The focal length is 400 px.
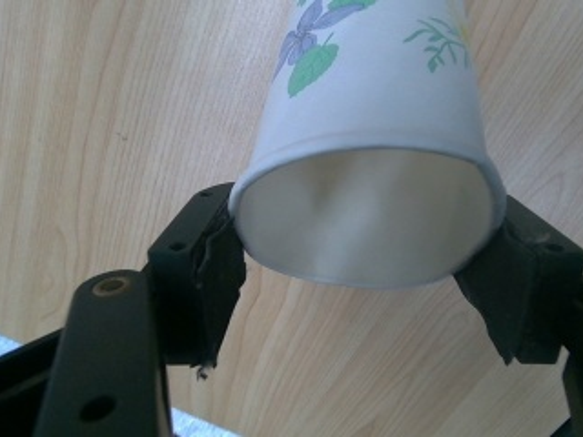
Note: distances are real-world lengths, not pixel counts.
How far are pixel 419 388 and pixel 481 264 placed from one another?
0.183 meters

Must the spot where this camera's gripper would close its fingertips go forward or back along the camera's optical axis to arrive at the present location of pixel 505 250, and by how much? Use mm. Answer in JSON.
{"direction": "back", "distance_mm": 31}

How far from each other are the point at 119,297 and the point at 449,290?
0.185 meters

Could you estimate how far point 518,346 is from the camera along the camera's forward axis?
0.262 feet

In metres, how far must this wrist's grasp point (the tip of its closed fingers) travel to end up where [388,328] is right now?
0.137

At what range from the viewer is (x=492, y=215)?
3.21 inches

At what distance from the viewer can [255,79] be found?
19.0 centimetres

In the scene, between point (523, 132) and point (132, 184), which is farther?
point (132, 184)

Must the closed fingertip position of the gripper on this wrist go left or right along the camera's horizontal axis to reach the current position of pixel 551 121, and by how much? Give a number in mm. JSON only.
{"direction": "right", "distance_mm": 99}

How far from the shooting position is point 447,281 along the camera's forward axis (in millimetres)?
211

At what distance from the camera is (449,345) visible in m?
0.227

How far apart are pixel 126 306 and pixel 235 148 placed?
0.476 feet

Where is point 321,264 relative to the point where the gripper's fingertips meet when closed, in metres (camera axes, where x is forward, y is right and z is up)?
(-0.007, -0.011, -0.005)

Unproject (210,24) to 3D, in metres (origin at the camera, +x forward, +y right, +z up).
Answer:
(0.185, -0.037, 0.089)

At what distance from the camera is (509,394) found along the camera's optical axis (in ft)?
0.761

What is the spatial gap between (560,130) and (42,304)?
321 mm

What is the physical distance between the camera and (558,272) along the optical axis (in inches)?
2.84

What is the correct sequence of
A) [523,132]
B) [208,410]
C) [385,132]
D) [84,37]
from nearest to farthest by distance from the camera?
1. [385,132]
2. [523,132]
3. [84,37]
4. [208,410]

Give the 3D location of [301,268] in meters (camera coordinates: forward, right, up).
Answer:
(0.105, 0.003, -0.013)

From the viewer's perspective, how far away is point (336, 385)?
0.255m

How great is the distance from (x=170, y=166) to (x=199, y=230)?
0.471 ft

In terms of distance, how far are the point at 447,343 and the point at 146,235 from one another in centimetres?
18.8

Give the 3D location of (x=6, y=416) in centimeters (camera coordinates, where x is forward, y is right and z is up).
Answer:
(6.6, -4.5, -3.1)

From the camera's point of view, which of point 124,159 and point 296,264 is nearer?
point 296,264

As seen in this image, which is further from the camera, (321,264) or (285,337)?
(285,337)

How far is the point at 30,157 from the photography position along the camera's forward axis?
0.762 feet

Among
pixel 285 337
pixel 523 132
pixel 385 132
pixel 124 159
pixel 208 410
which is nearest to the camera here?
pixel 385 132
